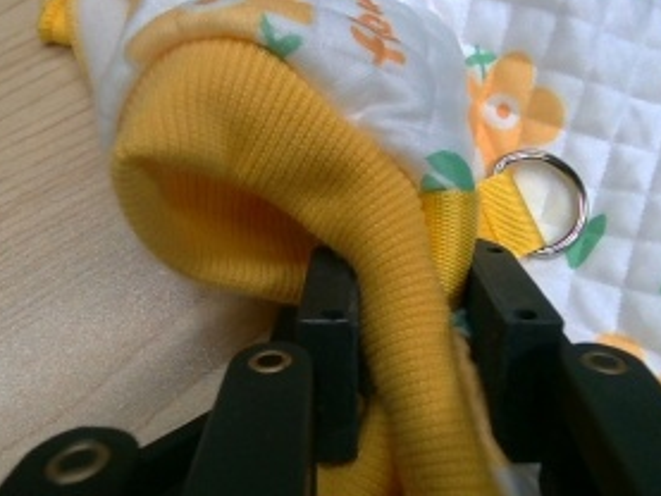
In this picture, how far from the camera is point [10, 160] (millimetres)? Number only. 119
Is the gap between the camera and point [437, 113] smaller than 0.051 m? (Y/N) N
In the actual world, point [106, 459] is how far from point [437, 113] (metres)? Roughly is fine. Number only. 0.07
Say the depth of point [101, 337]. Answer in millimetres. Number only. 106
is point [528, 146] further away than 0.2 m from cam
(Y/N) N
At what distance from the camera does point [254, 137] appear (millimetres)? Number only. 74
